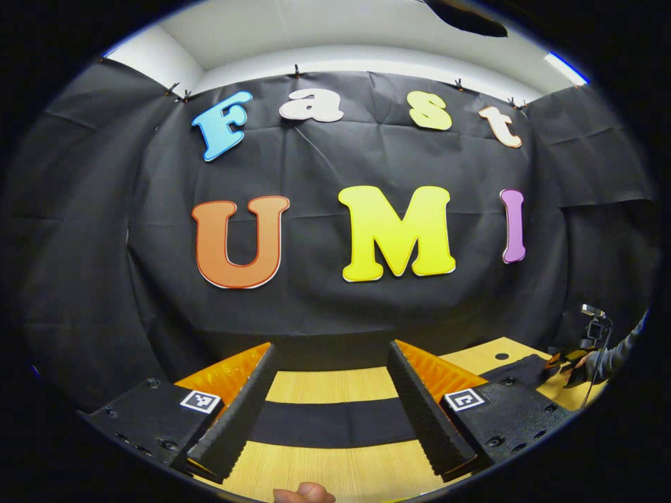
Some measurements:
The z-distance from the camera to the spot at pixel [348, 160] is 58 centimeters.
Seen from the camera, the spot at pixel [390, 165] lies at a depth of 59 centimeters.
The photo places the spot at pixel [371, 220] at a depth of 58 centimeters.
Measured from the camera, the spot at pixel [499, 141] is 55 centimeters away.
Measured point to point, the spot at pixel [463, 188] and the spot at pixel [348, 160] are 36 centimeters apart.
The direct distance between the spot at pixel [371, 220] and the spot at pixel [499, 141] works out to 61 centimeters.
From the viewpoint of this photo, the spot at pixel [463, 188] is 57 centimeters away.
